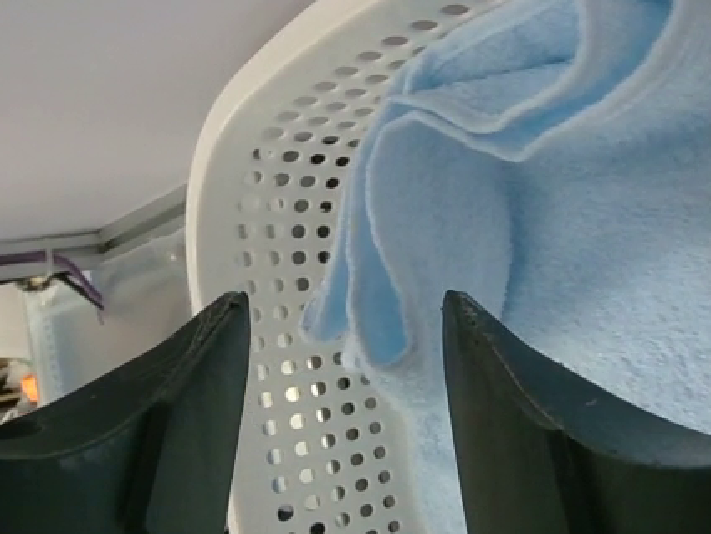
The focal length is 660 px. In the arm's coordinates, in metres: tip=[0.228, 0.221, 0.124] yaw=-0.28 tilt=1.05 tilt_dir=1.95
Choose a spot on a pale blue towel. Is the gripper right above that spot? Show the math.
Pale blue towel: at (666, 210)
Spot straight below the gripper: (553, 261)
Offset right in the image ≈ 0.036 m
Offset up in the image ≈ 0.019 m
Image right, in the arm's axes = (cos(yaw), sin(yaw)) = (cos(-0.28), sin(-0.28)) = (0.961, -0.276)
Image up, in the arm's axes = (-sin(yaw), cos(yaw)) = (0.276, 0.961)
Move = offset right * image right + offset up * image up = 0.036 * (0.961, -0.276) + 0.019 * (0.276, 0.961) = (0.040, 0.008) m
New position = tip + move = (0.228, 0.221) + (0.040, 0.008) = (0.268, 0.229) m
Length of the move = sqrt(0.040^2 + 0.008^2) = 0.041 m
Lined up (within 0.02 m)? 0.041 >= 0.02, so no
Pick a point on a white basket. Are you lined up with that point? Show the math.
White basket: at (280, 158)
Spot straight below the gripper: (553, 261)
Offset right in the image ≈ -0.101 m
Offset up in the image ≈ 0.033 m
Image right, in the arm's axes = (cos(yaw), sin(yaw)) = (cos(-0.28), sin(-0.28)) = (0.961, -0.276)
Image up, in the arm's axes = (-sin(yaw), cos(yaw)) = (0.276, 0.961)
Move = offset right * image right + offset up * image up = -0.101 * (0.961, -0.276) + 0.033 * (0.276, 0.961) = (-0.088, 0.060) m
New position = tip + move = (0.228, 0.221) + (-0.088, 0.060) = (0.140, 0.281) m
Length of the move = sqrt((-0.088)^2 + 0.060^2) = 0.107 m
Lined up (within 0.02 m)? 0.107 >= 0.02, so no
